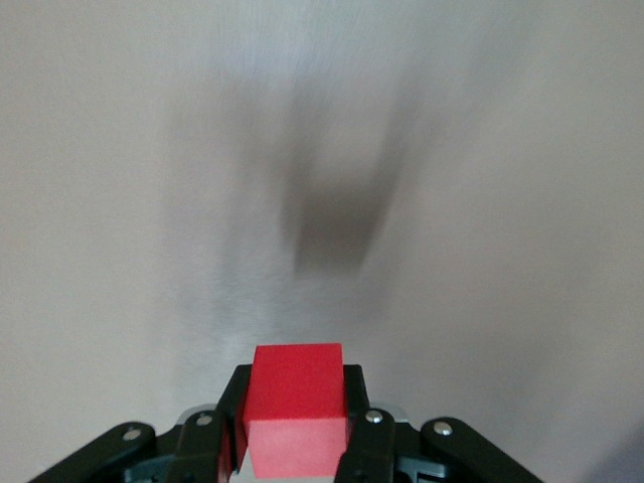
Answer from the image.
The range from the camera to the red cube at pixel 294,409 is 13.0cm.
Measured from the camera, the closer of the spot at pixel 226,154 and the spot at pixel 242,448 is the spot at pixel 242,448.
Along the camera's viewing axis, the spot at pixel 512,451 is 27.1cm out.
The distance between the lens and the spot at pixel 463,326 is 22.8cm.
